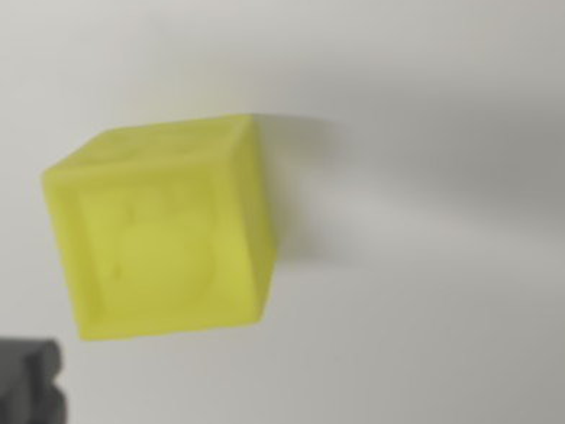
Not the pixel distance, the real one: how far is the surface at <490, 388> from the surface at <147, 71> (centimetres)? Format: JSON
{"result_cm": 17.5}

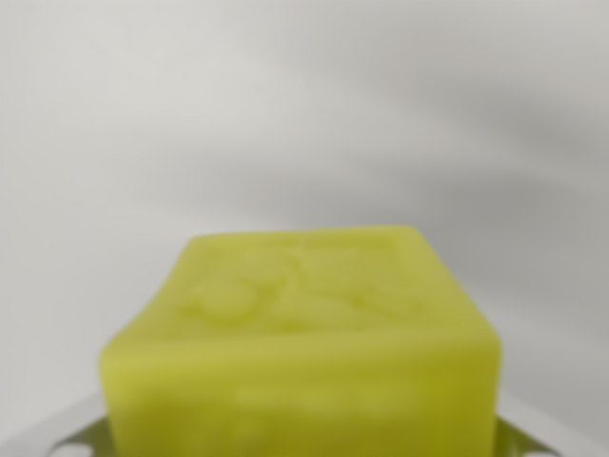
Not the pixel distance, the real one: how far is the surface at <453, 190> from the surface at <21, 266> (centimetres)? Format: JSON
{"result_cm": 24.4}

